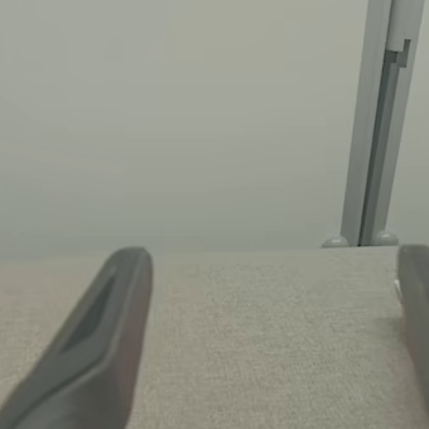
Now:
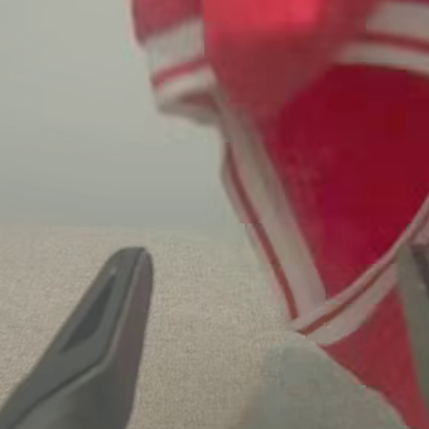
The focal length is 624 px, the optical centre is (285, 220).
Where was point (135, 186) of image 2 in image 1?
[38, 207]
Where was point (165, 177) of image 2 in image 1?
[70, 195]
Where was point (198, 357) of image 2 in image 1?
hidden
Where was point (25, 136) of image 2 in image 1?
out of view
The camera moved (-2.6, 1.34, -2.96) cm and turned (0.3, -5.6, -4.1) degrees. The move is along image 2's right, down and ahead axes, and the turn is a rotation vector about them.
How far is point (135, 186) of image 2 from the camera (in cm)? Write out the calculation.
Same point in image 1: (38, 207)
Lens distortion: small
With the camera's turn undone = (38, 207) rotated by (-0.3, 5.6, 4.1) degrees = (107, 196)
Shift in x = 107 - 135 = -28 px
Pixels from centre = 107 - 285 = -178 px
Depth = (focal length * move right - pixels from centre * move ahead) / shift = (624 * (-2.6) - (-178) * (-2.96)) / (-28) = (-1622.4 - 526.88) / (-28) = -2149.28 / (-28) = 76.8 cm
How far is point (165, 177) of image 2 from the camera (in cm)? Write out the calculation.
Same point in image 1: (70, 195)
Lens distortion: small
With the camera's turn undone = (70, 195) rotated by (-0.3, 5.6, 4.1) degrees = (138, 186)
Shift in x = 138 - 165 = -27 px
Pixels from centre = 138 - 285 = -147 px
Depth = (focal length * move right - pixels from centre * move ahead) / shift = (624 * (-2.6) - (-147) * (-2.96)) / (-27) = (-1622.4 - 435.12) / (-27) = -2057.52 / (-27) = 76.2 cm
